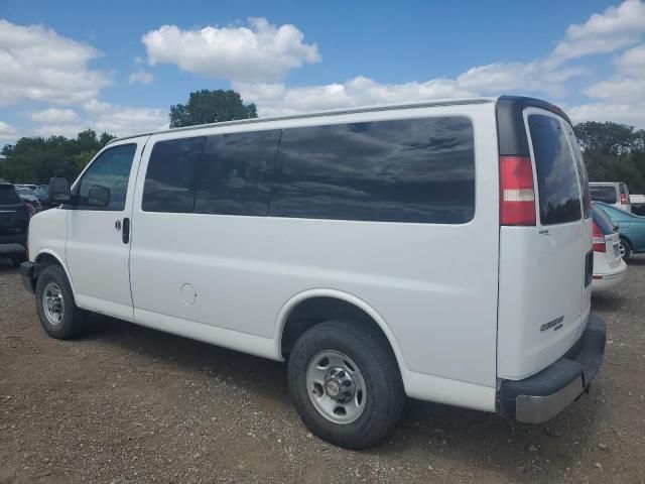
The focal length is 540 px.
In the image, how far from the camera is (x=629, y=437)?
144 inches

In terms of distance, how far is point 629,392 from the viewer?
4402mm

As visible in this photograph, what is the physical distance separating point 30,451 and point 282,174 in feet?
7.89

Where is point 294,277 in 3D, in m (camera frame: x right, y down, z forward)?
(-0.18, 0.23, 3.55)

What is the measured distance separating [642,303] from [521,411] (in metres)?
6.15

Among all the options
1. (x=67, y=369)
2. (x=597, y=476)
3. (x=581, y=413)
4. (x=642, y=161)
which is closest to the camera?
(x=597, y=476)

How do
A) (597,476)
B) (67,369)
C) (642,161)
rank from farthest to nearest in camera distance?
(642,161) → (67,369) → (597,476)

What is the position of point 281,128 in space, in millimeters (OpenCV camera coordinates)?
(-286, -794, 3789)

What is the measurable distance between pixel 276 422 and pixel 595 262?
192 inches

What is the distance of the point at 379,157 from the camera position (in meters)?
3.26

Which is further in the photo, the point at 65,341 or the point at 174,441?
the point at 65,341

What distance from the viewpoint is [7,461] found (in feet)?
10.9

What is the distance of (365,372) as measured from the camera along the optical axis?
3246 millimetres

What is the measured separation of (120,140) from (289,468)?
3457 mm

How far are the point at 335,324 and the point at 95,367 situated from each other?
2680mm

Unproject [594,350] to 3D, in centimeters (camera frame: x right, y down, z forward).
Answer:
(181, 72, 360)

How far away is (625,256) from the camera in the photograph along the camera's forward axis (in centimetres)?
1154

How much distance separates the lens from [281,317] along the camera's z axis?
12.0 ft

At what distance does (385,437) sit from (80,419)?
2.17 metres

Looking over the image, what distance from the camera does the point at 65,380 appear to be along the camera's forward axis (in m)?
4.61

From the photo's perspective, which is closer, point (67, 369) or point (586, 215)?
point (586, 215)

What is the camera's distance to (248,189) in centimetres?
388

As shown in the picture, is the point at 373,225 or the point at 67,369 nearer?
the point at 373,225
